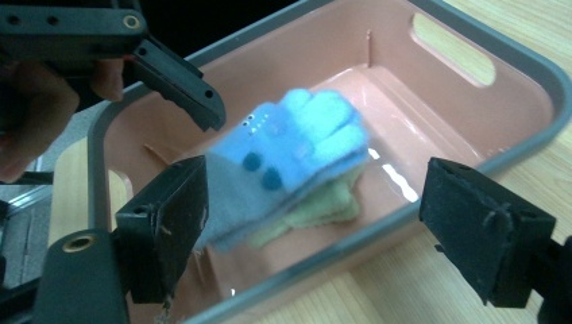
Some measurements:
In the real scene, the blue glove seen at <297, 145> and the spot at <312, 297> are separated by 4.2 in, point to point.
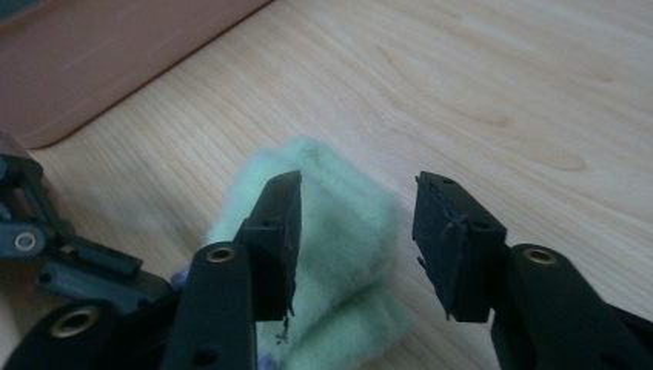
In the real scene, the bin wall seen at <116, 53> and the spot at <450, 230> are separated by 9.0 in, point to point.
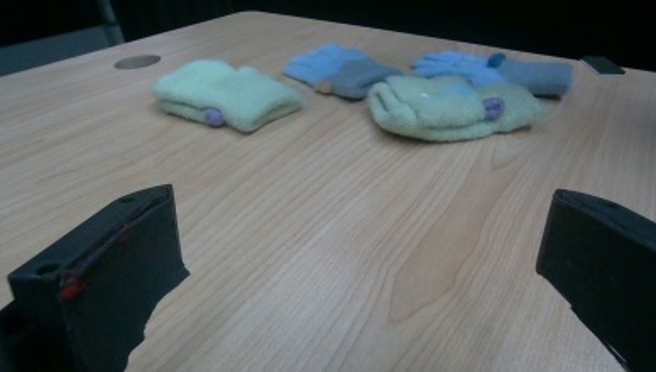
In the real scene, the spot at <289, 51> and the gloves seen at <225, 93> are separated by 6.6 in, point to point.
